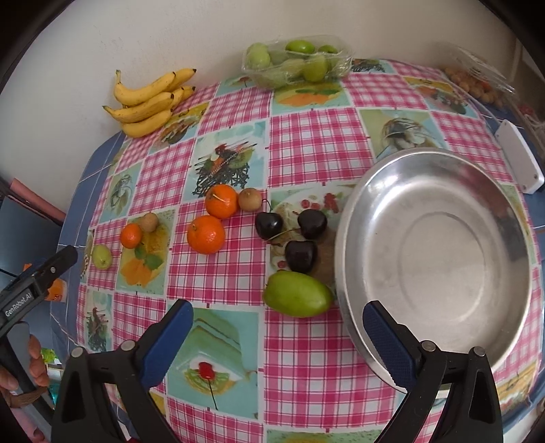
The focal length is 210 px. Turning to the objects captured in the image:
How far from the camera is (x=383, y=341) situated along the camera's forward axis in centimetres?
7.9

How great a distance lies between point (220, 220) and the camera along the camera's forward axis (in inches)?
9.11

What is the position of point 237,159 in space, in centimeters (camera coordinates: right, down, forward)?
(-5.1, -10.6, 25.6)

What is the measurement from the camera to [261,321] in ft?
0.607

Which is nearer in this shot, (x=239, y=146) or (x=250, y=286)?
(x=250, y=286)

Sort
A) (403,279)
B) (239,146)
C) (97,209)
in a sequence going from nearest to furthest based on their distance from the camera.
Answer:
(403,279) → (239,146) → (97,209)

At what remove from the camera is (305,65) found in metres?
0.241

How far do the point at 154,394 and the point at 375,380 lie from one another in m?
0.257

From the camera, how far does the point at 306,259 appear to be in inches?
6.81

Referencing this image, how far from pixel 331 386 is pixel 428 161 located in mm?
238

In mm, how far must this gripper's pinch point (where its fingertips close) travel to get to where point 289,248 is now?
59

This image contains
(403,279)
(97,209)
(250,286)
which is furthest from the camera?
(97,209)

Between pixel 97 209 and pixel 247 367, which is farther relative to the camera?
pixel 97 209

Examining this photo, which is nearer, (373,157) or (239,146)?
(373,157)

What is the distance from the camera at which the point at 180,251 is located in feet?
0.768

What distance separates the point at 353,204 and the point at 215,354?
19.2 centimetres

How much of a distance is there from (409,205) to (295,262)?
13.2 cm

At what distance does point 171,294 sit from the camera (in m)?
0.218

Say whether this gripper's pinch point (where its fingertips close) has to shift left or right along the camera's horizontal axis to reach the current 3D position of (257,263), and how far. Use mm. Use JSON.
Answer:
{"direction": "left", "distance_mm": 20}

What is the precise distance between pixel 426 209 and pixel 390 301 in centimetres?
10.3

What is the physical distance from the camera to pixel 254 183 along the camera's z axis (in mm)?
236

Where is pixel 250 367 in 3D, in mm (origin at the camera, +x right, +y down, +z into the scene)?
(-24, 120, 171)

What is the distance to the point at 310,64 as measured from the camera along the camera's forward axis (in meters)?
0.241

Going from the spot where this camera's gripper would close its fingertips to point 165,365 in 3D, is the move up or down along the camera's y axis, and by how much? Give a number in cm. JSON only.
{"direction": "down", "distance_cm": 1.7}

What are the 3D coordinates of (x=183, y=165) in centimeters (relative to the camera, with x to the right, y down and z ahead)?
(-14.2, -11.3, 28.3)

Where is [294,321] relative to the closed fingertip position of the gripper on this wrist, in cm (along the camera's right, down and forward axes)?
(1.5, 3.6, 4.8)

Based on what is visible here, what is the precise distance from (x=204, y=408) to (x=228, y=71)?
1.923ft
